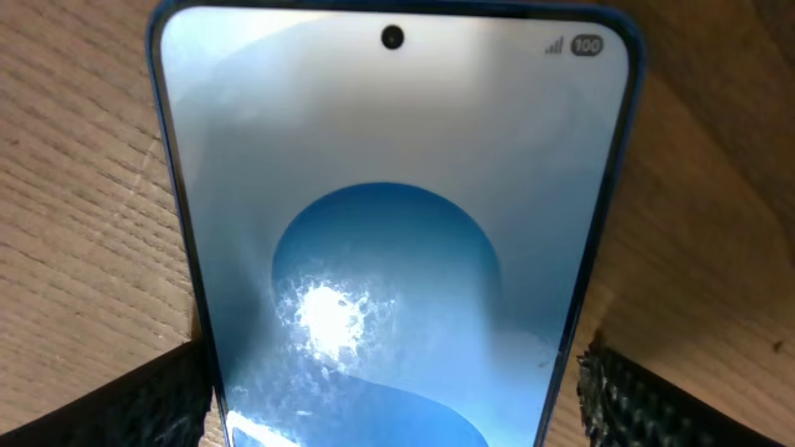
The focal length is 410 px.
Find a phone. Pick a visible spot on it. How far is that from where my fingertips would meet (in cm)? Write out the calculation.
Where the fingertips would meet: pixel (396, 366), depth ≈ 9.5 cm
Phone: pixel (395, 130), depth ≈ 6.9 cm
Forward = object depth − fingertip depth = 6.9 − 9.5 = -2.6 cm
Right of the fingertips ≈ 0.0 cm
Down from the fingertips ≈ -5.0 cm
Total distance = √(forward² + right² + down²) = √((-2.6)² + 0.0² + (-5.0)²) = 5.6 cm
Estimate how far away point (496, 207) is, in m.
0.074
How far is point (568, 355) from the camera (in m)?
0.094
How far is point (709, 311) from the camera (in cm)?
9.0
